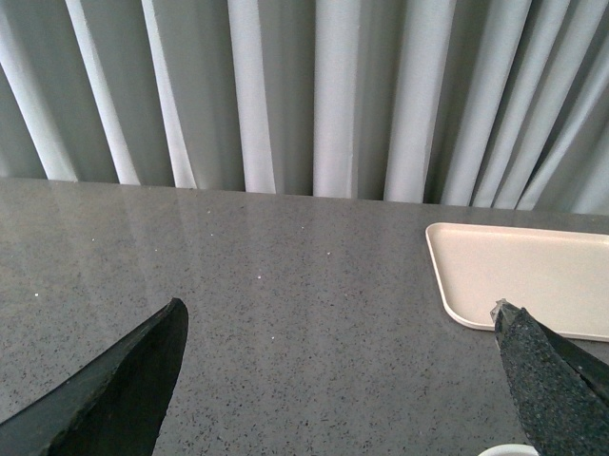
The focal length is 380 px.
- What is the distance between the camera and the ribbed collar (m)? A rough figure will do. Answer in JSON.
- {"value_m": null}
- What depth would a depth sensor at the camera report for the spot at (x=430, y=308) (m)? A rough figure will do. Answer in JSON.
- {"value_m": 0.45}
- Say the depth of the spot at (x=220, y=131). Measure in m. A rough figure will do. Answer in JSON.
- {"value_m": 0.70}
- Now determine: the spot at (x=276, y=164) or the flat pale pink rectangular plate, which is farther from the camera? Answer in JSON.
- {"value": "spot at (x=276, y=164)"}
